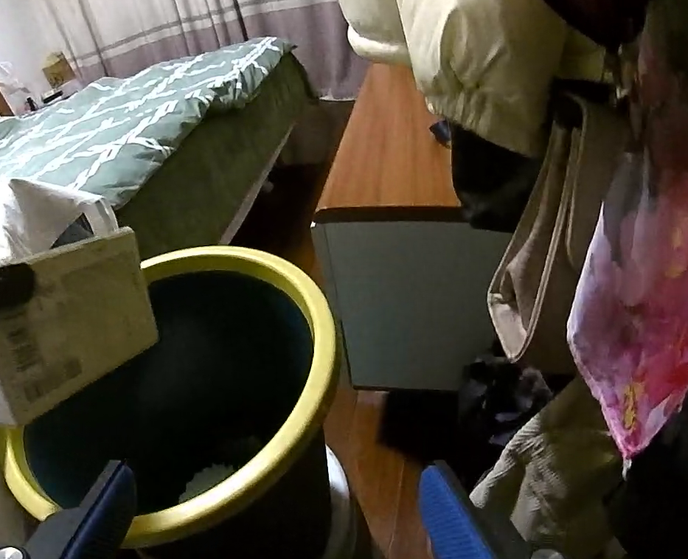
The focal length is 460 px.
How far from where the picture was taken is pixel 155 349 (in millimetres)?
353

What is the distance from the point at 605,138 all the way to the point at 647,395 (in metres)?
0.13

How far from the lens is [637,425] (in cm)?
16.4

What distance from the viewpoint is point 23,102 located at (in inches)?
102.51

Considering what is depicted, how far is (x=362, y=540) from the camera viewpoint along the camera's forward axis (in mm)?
439

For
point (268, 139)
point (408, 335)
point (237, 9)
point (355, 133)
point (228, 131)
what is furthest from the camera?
point (237, 9)

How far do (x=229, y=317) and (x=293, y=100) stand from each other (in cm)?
176.7

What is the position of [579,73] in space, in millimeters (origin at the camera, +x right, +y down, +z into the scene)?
(133, -118, 209)

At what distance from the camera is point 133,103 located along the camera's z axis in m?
1.48

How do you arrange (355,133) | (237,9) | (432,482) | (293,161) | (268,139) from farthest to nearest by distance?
(237,9), (293,161), (268,139), (355,133), (432,482)

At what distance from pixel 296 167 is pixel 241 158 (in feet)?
2.63

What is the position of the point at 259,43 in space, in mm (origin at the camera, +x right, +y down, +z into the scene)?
(-338, -1101, 1861)

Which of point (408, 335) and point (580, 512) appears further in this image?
point (408, 335)

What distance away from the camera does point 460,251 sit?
2.006 feet

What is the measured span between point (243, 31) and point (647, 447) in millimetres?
3088

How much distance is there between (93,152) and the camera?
1.02 m

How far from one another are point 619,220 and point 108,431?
379 mm

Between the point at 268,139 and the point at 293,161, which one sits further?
the point at 293,161

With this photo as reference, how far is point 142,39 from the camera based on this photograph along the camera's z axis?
2652 millimetres

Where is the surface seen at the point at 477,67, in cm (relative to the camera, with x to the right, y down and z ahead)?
(7.4, -11.6, 21.9)

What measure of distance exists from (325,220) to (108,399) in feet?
1.26

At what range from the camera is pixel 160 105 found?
1.22 metres

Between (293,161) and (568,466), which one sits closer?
(568,466)
